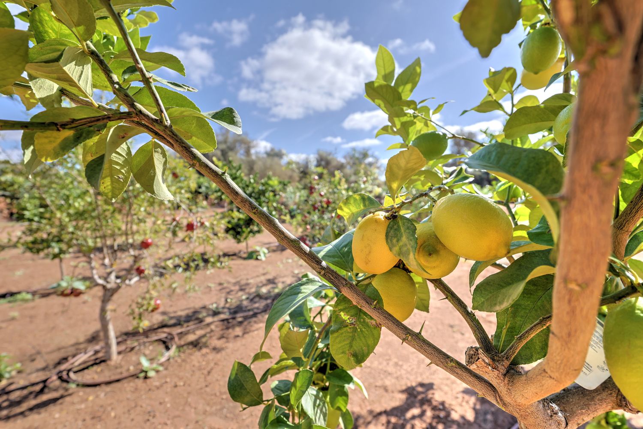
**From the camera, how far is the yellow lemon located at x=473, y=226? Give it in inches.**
The camera is 12.7 in from the yellow lemon located at x=473, y=226.

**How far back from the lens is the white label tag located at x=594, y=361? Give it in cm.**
Around 42.1 cm.

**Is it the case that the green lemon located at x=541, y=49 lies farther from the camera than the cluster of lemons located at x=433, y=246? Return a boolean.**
true

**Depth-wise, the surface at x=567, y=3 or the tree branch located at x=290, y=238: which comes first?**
The surface at x=567, y=3, by the look of it.

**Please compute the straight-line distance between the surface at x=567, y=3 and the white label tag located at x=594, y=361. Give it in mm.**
Roughly 418 mm in a straight line.

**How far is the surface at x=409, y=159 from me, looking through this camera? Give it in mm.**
The depth is 374 mm.

